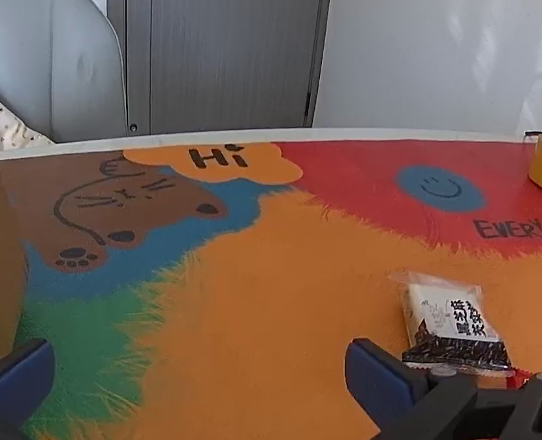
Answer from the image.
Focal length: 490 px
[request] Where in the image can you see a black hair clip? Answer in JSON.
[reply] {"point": null}
